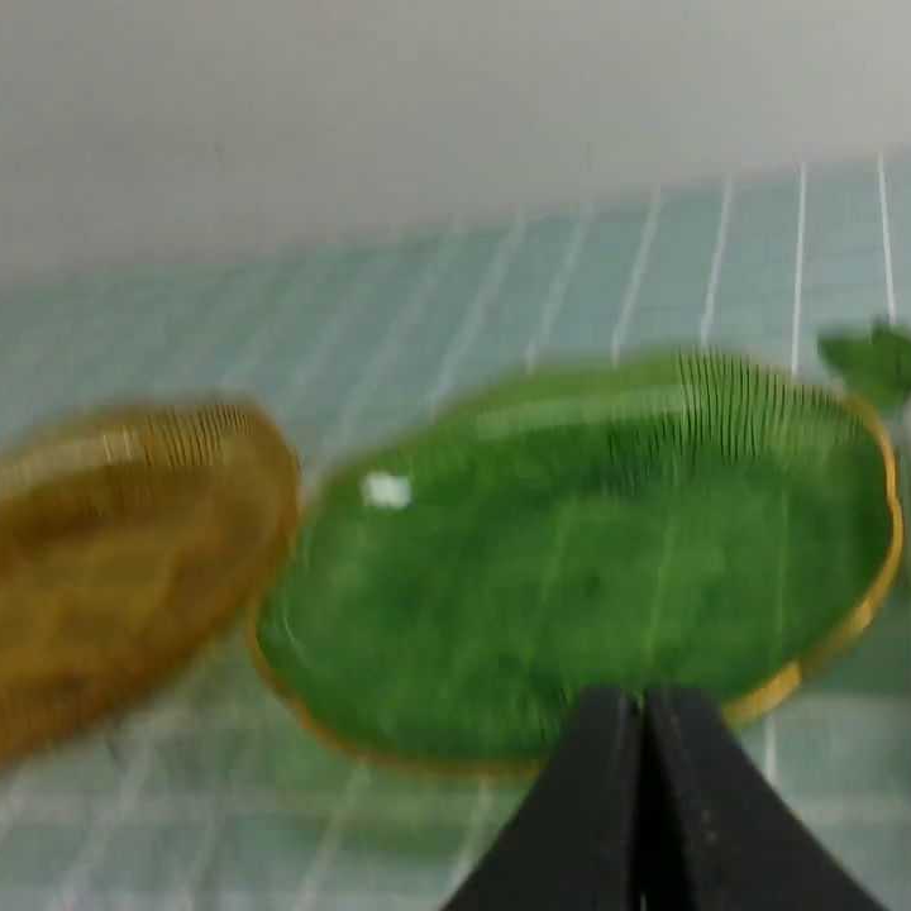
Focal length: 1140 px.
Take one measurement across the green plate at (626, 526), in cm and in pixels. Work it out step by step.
Actual size: about 22.3 cm
Edge pixels: (255, 629), (895, 490)
Apparent size = sqrt((895 - 255)^2 + (629 - 490)^2) = 655 px
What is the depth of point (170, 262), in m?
0.771
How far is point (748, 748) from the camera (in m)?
0.360
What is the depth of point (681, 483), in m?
0.464
